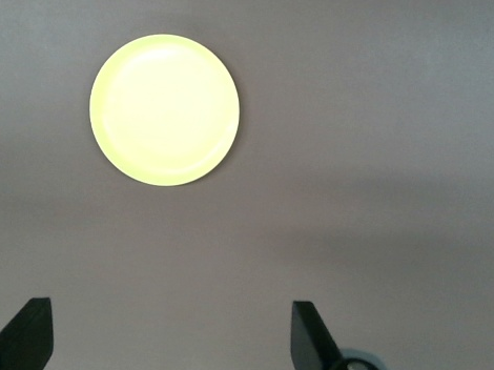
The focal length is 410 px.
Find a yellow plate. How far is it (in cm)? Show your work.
Location: (164, 96)
Opposite edges: (111, 56), (218, 163)
Size in pixels = sqrt((218 - 111)**2 + (163 - 56)**2) = 151 px
Physical size ~ 18.6 cm
Distance = focal length * physical size / size in pixels = 410 * 18.6 / 151 = 50.5 cm
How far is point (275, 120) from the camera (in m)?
0.510
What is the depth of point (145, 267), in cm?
55.5
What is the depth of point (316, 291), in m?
0.543
